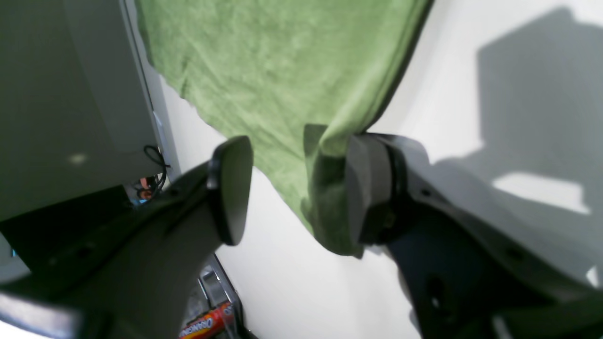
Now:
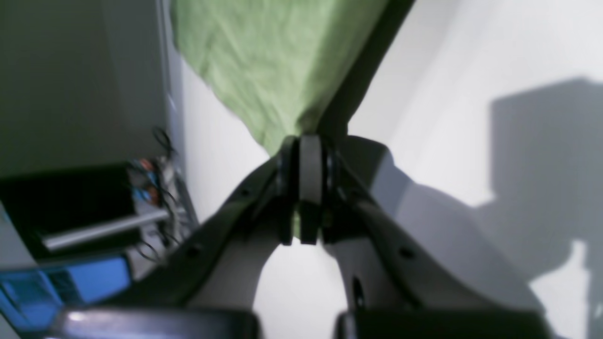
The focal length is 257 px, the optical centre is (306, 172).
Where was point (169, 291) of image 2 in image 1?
on the gripper
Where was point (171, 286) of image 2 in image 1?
on the gripper
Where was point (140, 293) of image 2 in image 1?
on the gripper
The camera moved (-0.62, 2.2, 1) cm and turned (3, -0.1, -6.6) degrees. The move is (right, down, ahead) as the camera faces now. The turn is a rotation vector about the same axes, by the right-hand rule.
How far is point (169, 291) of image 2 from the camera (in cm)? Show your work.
Same point in image 1: it moves with the camera, so can't triangulate
Estimated depth ~ 5.2 cm
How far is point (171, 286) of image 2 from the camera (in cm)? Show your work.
Same point in image 1: it moves with the camera, so can't triangulate
Estimated depth ~ 5.3 cm
